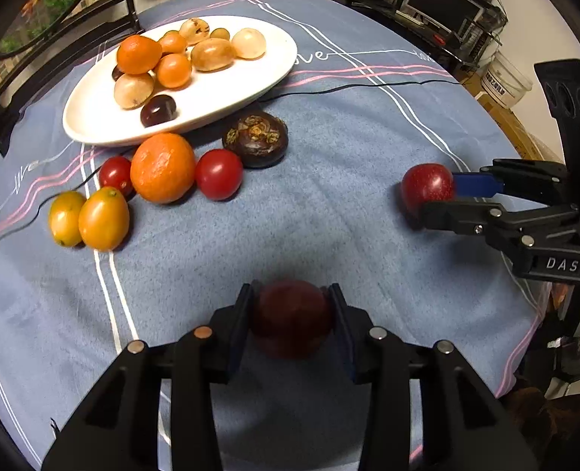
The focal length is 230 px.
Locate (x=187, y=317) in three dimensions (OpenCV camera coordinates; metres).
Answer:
(-0.059, 0.047, 0.118)

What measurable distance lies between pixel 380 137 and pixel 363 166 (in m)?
0.041

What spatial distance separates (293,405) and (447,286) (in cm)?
13.2

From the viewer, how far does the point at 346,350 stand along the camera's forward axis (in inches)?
2.97

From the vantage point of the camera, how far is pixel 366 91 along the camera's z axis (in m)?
0.196

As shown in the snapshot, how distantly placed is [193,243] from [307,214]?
0.246 ft

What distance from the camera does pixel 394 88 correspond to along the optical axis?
0.675ft

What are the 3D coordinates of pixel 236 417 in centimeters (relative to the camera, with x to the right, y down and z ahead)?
(-3.0, 10.3, 9.8)

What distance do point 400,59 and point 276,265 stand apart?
0.333 meters

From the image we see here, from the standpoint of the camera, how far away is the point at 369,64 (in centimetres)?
21.5

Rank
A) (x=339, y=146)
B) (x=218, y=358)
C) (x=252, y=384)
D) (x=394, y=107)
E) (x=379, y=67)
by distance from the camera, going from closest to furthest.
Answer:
(x=218, y=358) → (x=252, y=384) → (x=339, y=146) → (x=394, y=107) → (x=379, y=67)

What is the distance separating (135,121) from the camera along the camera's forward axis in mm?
151

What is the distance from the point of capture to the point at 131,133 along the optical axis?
113 millimetres

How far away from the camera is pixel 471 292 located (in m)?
0.139

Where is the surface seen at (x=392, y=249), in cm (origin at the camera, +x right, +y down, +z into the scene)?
(6.8, 1.0, 14.4)

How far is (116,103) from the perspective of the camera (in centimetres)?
14.3

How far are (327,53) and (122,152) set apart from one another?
0.817 feet

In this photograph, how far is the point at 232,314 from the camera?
0.090 metres

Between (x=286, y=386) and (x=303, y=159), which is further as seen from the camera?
(x=303, y=159)

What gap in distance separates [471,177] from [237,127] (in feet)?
0.544

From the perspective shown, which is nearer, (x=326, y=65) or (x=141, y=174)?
(x=141, y=174)

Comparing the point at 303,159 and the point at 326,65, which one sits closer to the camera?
the point at 303,159

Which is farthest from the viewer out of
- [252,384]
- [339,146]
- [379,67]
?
[379,67]
